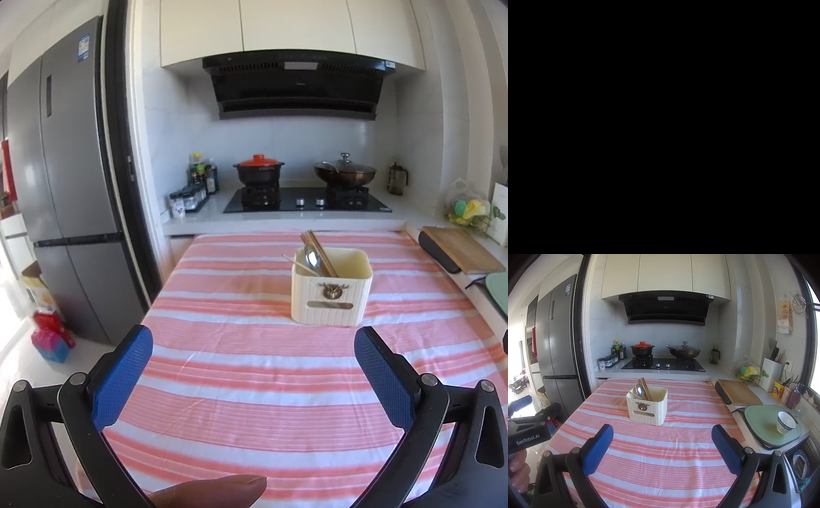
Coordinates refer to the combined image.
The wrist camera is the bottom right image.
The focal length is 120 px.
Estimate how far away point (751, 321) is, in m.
0.724
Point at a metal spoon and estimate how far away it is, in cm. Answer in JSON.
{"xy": [639, 390], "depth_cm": 53.8}
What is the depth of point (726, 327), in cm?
97.7
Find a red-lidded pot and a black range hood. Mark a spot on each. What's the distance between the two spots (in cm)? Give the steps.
Red-lidded pot: pixel (642, 348), depth ≈ 109.2 cm
Black range hood: pixel (666, 309), depth ≈ 105.3 cm
Offset in the image plane ≈ 49.5 cm
Depth offset = 109.2 - 105.3 = 3.9 cm
Total distance = √(offset in the image plane² + depth offset²) = √(49.5² + 3.9²) = 49.7 cm
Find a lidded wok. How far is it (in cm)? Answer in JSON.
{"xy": [684, 351], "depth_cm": 101.6}
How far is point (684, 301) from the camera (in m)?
0.958
